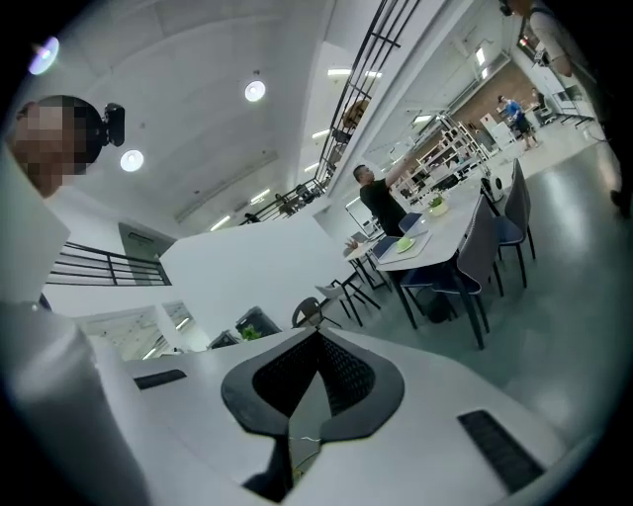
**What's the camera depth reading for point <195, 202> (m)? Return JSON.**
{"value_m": 5.25}

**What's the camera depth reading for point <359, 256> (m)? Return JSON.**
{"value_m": 1.98}

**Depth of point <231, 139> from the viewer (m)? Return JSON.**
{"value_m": 4.12}

